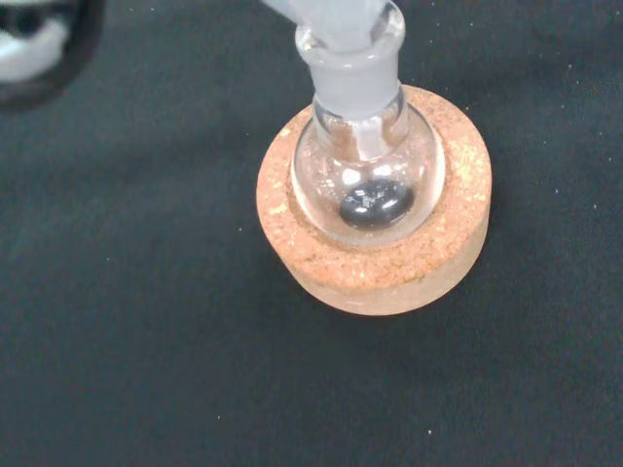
Is distance camera to the spot at (123, 16) smaller than 59 cm?
a) No b) Yes
=> b)
Estimate how far from the lens the spot at (487, 122) is.
a) 23.0 cm b) 44.4 cm c) 6.2 cm d) 11.9 cm
=> a)
Could you figure out which of the spot at (383, 61) and the spot at (186, 223) is farther away?
a) the spot at (186, 223) b) the spot at (383, 61)
=> a)
Estimate, in the real 3D scene, the distance from the spot at (88, 114) to the spot at (123, 16).
a) 5.9 cm b) 3.6 cm
=> a)
I need to know which of the spot at (297, 148) and the spot at (88, 114) is farther from the camera.
a) the spot at (297, 148) b) the spot at (88, 114)
=> b)
Along the viewing direction, how far away is the spot at (184, 137)?
a) 18.0 cm b) 25.8 cm
=> b)
